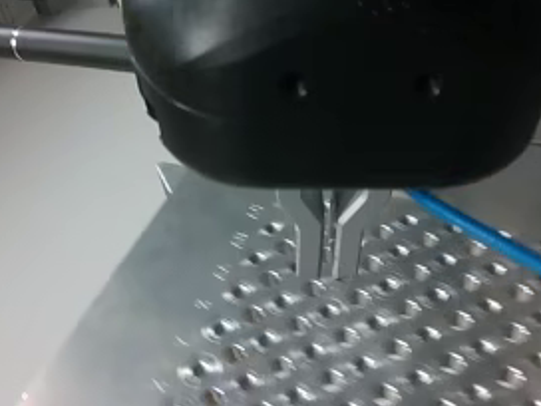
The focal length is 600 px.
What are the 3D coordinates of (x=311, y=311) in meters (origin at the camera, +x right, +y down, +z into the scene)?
(0.017, 0.045, 0.248)

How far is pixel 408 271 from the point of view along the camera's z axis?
257 millimetres

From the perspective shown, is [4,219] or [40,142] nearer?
[4,219]

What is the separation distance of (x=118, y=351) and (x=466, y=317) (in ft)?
0.464

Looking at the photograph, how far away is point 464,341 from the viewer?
22.7 centimetres

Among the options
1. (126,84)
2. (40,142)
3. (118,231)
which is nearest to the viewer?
(118,231)

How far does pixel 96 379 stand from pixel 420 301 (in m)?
0.134

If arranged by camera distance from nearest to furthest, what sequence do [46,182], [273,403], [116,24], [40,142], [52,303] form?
[273,403]
[52,303]
[46,182]
[40,142]
[116,24]

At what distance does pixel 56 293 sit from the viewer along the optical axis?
1.267 m

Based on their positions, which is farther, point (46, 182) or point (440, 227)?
point (46, 182)

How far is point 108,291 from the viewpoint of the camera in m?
0.272

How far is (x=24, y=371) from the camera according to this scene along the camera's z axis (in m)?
1.159

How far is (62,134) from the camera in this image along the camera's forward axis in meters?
1.653

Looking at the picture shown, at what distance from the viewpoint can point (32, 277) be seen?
4.285 feet

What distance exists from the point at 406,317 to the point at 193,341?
0.087m

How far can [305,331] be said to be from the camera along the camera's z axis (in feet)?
0.790

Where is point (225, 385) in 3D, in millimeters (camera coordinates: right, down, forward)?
(-17, 70, 228)

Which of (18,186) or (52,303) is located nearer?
(52,303)

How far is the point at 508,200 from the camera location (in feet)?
0.917

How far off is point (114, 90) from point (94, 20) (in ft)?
1.382

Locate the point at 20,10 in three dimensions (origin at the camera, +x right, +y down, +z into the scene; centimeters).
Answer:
(-81.5, -62.6, 203.6)

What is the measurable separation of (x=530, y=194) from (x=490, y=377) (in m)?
0.103

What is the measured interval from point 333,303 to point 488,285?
64 mm
